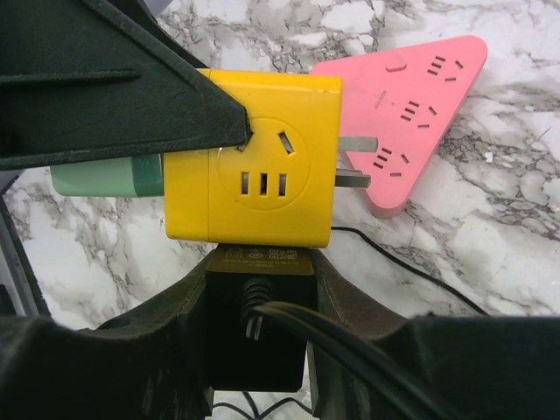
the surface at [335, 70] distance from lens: 10.8 in.
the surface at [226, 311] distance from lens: 4.2 in.
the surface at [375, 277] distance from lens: 10.2 in.
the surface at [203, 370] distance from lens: 3.8 in.
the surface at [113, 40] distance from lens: 3.8 in.
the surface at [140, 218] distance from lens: 14.6 in.
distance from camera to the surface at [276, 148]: 4.5 in.
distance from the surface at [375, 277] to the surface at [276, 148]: 6.9 in.
